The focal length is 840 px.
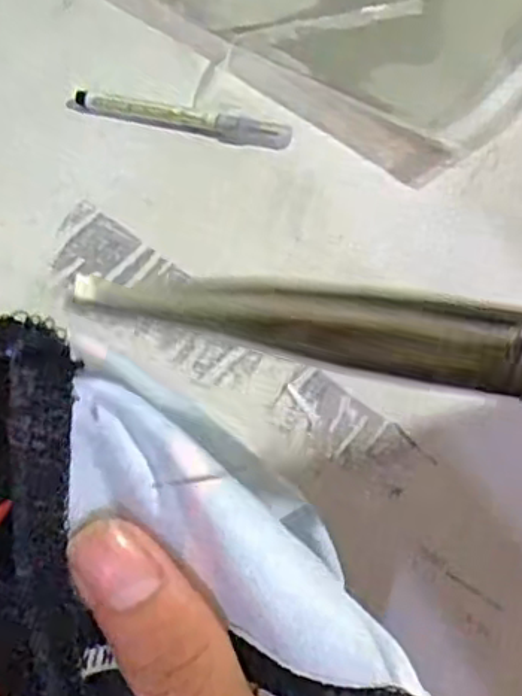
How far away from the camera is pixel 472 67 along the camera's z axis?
523mm

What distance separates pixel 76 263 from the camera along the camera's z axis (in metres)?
0.487

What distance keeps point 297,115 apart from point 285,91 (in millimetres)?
20

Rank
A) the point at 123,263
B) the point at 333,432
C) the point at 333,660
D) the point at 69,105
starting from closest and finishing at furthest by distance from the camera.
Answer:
the point at 333,660 < the point at 333,432 < the point at 123,263 < the point at 69,105

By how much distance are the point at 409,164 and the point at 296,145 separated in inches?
2.75

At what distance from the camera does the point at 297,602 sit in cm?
14.3

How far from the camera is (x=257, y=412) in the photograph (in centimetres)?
43.1

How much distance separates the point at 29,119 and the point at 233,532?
463 millimetres

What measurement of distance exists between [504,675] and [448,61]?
0.353 metres

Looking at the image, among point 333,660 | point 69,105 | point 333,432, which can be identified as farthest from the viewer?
point 69,105

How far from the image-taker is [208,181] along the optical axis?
1.684 feet

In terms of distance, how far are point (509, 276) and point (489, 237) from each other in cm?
2.5

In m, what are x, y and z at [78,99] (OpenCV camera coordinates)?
(-0.115, -0.156, 0.545)

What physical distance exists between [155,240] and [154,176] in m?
0.045

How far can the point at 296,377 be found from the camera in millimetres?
444

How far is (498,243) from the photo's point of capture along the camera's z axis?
1.568 feet

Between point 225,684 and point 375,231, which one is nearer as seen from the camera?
point 225,684

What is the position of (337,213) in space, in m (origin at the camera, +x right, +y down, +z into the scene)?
(0.044, -0.077, 0.497)

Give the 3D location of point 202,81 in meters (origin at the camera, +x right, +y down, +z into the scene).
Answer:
(-0.037, -0.167, 0.545)

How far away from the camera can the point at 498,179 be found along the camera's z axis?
49.2cm

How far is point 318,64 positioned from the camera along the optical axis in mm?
533

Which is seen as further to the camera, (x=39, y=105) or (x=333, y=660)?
(x=39, y=105)

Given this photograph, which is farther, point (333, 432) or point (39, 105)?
point (39, 105)
